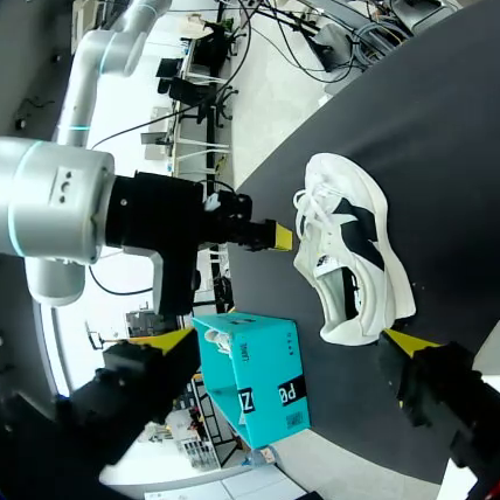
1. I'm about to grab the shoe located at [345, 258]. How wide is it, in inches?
Close to 5.2 inches.
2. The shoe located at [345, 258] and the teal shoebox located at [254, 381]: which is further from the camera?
The farther one is the teal shoebox.
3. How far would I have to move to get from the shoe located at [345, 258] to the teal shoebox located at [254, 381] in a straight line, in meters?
That's roughly 0.334 meters.
